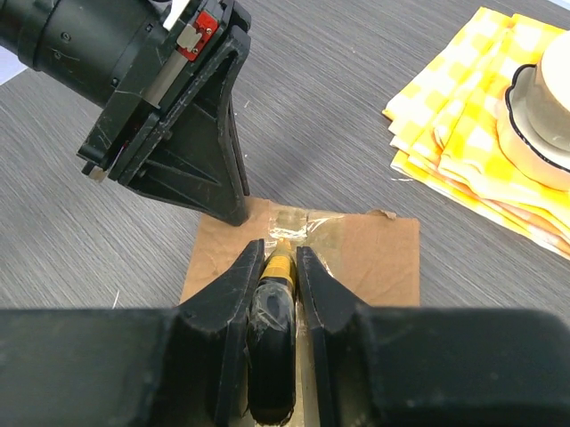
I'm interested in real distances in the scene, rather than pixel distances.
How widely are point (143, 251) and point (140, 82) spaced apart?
0.221m

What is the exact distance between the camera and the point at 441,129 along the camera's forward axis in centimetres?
33.1

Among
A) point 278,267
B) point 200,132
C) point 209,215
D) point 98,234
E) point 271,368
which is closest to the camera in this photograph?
point 271,368

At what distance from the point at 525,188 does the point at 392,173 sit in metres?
0.118

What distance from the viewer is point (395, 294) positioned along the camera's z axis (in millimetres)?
212

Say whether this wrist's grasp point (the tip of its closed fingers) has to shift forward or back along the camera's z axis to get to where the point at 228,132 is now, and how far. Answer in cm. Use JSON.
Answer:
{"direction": "forward", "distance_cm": 3.7}

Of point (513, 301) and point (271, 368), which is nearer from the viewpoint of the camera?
point (271, 368)

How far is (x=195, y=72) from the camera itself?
0.487 feet

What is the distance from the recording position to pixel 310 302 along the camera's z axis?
0.084 meters

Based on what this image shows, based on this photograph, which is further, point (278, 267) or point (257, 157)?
point (257, 157)

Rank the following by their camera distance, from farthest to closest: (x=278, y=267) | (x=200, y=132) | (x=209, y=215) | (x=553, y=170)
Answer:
(x=553, y=170) > (x=209, y=215) > (x=200, y=132) > (x=278, y=267)

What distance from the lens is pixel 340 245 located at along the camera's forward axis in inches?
8.85

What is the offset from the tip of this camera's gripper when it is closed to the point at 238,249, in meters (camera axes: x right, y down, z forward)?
(-0.028, 0.006, 0.078)

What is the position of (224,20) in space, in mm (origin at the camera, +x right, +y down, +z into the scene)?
(-26, -82, 148)

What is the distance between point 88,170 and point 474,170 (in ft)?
1.025

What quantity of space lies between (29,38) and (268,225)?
15.2 centimetres

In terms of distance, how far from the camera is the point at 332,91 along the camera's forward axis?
15.36 inches

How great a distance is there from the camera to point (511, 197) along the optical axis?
31.0 cm

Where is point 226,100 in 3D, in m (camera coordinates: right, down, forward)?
(-0.028, -0.053, 0.163)

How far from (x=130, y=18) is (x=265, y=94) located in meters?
0.256

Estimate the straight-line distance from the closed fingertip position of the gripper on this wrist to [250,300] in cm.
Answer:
6.3

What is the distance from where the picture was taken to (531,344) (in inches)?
1.24

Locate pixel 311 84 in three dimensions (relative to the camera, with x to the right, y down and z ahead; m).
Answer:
(0.028, -0.147, 0.395)

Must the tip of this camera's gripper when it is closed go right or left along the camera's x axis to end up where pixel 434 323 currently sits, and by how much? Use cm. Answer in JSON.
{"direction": "right", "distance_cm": 1.7}

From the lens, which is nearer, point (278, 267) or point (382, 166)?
point (278, 267)

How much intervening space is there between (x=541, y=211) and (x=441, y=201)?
0.081m

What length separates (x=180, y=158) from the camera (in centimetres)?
18.8
